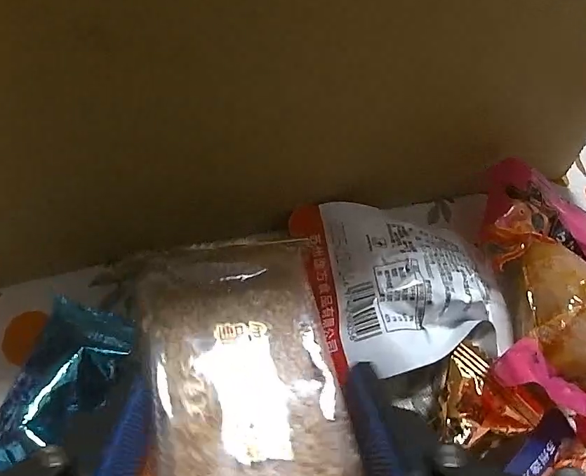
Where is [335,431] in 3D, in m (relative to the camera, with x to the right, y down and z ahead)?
(0.011, 0.048, 0.101)

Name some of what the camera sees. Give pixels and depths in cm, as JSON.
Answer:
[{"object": "cardboard box", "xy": [216, 75], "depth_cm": 10.0}]

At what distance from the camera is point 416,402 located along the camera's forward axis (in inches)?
4.98

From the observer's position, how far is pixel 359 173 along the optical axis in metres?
0.153

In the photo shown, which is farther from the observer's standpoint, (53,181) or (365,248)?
(365,248)

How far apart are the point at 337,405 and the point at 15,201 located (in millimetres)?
106

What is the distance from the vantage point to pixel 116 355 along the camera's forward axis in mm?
109

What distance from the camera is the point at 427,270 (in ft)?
0.448

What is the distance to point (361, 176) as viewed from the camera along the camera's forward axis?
0.509 feet

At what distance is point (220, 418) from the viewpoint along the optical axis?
0.098 meters

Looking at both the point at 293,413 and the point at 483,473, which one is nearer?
the point at 483,473

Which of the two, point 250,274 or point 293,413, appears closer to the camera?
point 293,413

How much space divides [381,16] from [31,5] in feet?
0.275

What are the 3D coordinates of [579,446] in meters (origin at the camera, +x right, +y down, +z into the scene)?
(0.095, 0.065, 0.105)

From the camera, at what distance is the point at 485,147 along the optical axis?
0.167 m

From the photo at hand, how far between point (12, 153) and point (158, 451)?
0.278 feet

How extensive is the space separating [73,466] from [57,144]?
0.077 meters

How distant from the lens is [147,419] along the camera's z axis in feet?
0.317
